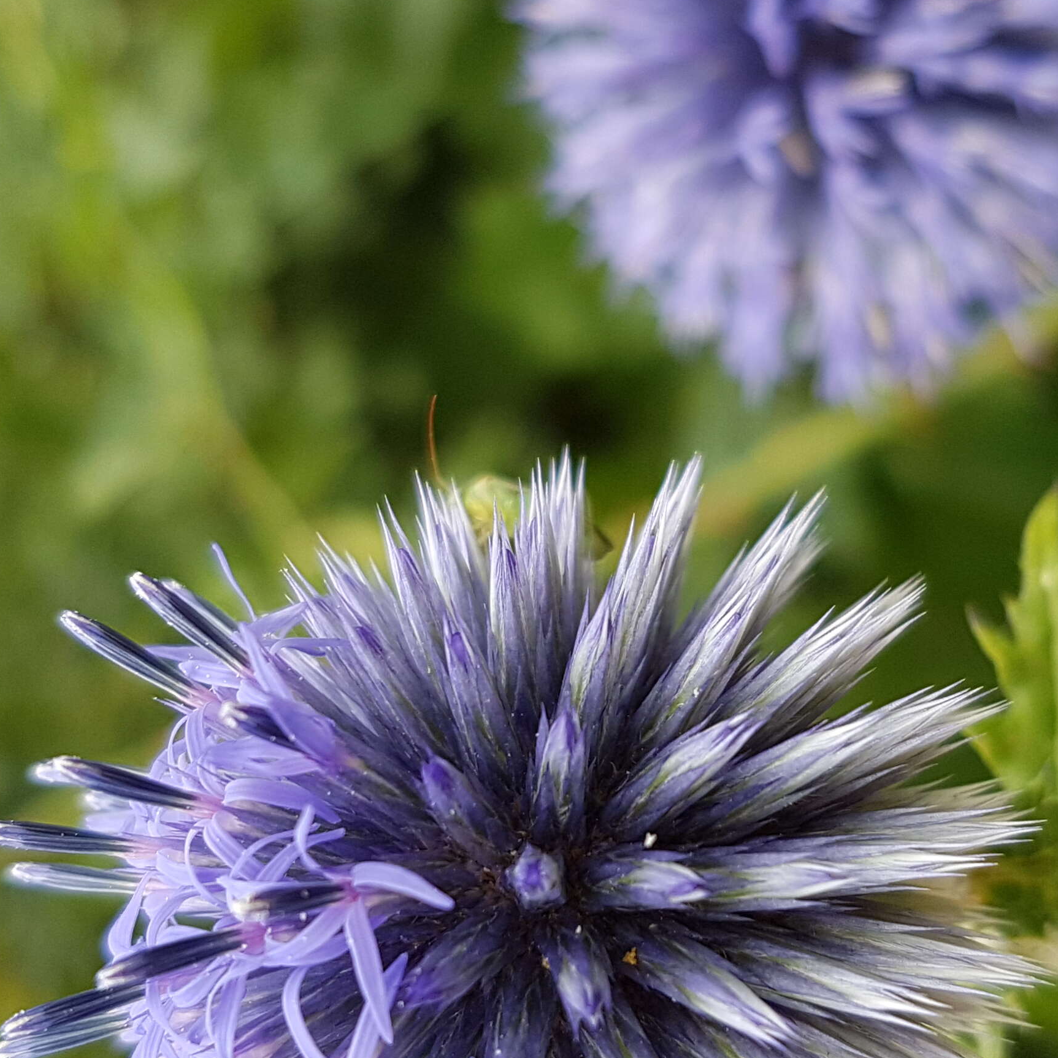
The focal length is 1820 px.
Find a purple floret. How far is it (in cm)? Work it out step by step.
Pixel: (526, 925)
Endpoints: (7, 1029), (1009, 836)
Span in the image = √((1009 - 7)² + (1029 - 836)²) = 1020 px
Physical span ≈ 4.3 cm
Distance = focal length × physical span / span in the image = 1820 × 4.3 / 1020 = 7.7 cm
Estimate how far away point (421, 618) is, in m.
0.08
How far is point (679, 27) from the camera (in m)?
0.12
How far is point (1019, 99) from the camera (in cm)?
11.5
